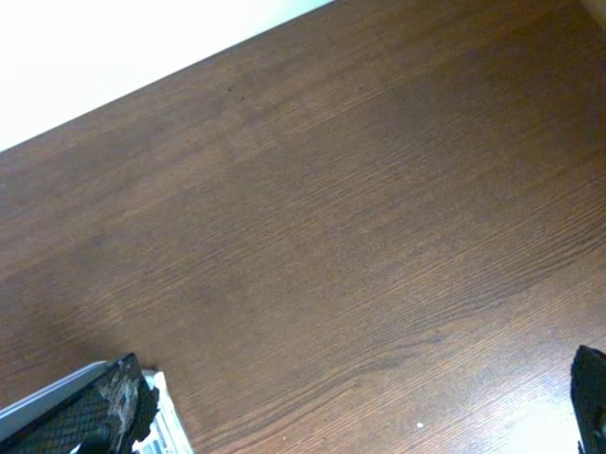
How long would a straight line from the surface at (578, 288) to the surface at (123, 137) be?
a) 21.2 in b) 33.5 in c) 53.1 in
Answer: a)
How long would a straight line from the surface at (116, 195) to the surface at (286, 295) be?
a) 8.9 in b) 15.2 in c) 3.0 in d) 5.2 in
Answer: a)
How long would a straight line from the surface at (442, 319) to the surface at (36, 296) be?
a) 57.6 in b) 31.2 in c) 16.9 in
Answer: c)
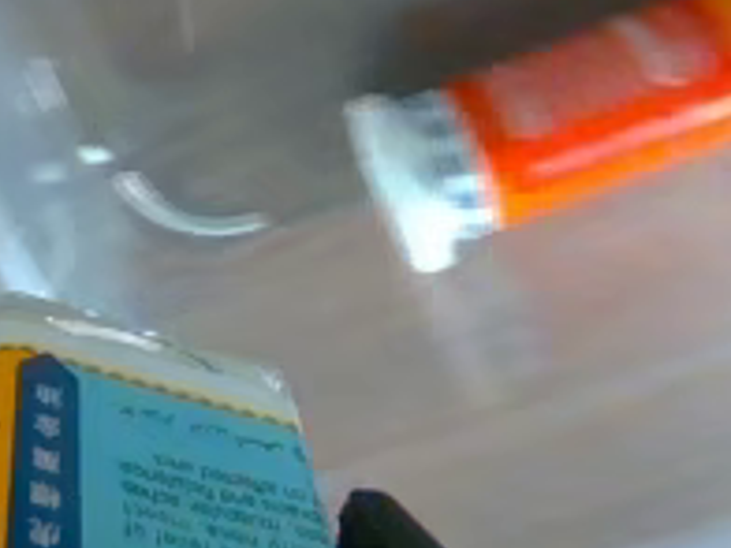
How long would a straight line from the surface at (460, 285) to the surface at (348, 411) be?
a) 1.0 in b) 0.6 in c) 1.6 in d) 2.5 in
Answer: c)
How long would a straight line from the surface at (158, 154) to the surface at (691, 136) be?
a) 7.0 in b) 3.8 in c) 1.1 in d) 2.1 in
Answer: b)
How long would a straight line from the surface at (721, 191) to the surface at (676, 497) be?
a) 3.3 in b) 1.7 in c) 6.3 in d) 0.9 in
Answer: a)
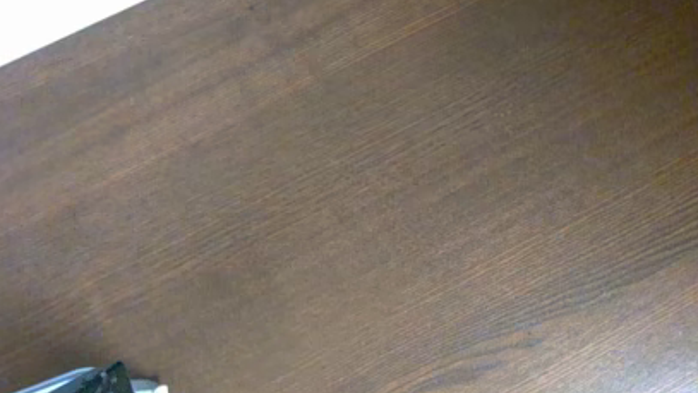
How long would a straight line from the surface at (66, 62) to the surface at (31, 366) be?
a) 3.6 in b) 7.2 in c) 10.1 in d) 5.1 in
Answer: c)
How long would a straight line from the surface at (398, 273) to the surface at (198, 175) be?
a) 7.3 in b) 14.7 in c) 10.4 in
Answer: a)
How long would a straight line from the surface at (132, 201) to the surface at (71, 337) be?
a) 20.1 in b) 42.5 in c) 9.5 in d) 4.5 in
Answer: d)
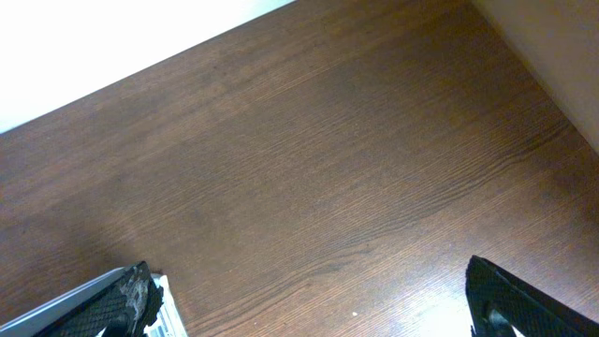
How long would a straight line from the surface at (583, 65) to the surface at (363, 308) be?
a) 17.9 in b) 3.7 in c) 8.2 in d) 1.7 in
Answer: a)
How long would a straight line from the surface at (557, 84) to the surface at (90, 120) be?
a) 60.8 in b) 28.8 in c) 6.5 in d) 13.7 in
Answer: b)
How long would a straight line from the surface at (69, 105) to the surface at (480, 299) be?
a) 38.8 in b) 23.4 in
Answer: b)
